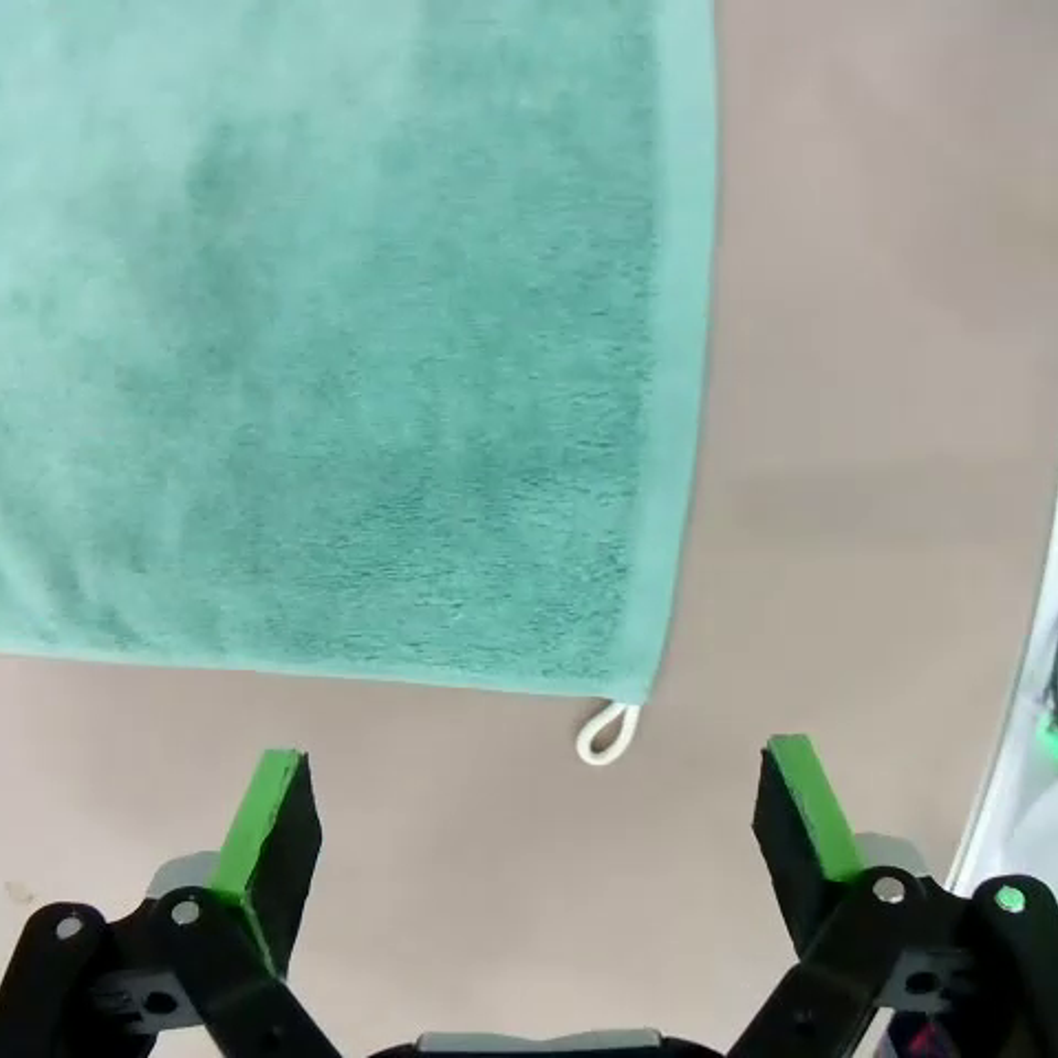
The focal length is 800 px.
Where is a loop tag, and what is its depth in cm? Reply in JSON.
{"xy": [605, 735], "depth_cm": 31.1}
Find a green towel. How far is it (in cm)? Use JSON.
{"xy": [298, 331], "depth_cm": 26.5}
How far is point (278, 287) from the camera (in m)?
0.260
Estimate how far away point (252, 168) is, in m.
0.247
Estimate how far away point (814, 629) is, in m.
0.297
